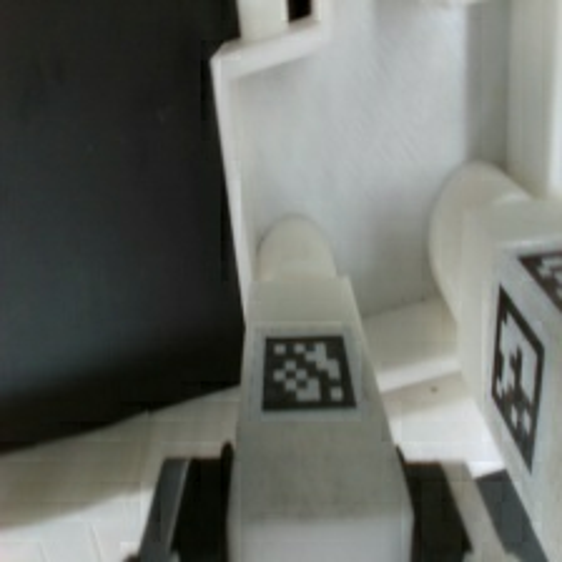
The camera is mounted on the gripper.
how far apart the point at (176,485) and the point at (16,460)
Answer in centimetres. 13 centimetres
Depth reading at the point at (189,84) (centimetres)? Approximately 14 centimetres.
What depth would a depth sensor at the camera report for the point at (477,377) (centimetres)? The depth is 12 centimetres.
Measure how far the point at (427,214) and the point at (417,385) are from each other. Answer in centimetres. I'd say 4 centimetres.
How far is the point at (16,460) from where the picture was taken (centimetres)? Close to 17 centimetres.
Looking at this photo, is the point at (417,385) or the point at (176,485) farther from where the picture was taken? The point at (417,385) is deeper.
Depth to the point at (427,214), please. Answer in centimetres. It's about 15 centimetres away.
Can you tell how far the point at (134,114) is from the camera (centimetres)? 14 centimetres from the camera.
